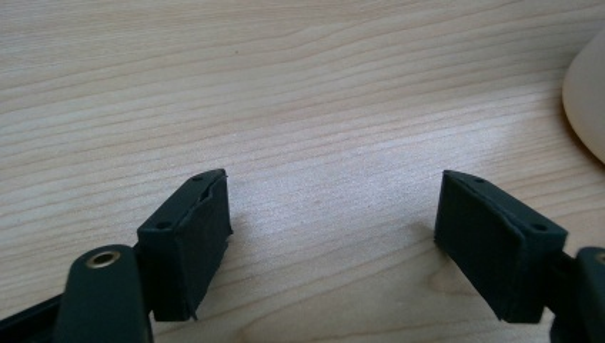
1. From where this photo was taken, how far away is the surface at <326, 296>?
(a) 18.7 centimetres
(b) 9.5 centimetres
(b) 9.5 centimetres
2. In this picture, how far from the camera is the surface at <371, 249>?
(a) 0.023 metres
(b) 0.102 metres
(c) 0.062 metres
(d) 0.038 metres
(b) 0.102 metres
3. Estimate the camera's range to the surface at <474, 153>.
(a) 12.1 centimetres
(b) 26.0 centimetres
(a) 12.1 centimetres
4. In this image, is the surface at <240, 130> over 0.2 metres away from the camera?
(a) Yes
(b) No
(b) No
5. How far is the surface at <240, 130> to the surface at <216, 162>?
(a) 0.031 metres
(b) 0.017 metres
(b) 0.017 metres
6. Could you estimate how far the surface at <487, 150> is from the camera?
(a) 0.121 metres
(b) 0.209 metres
(a) 0.121 metres
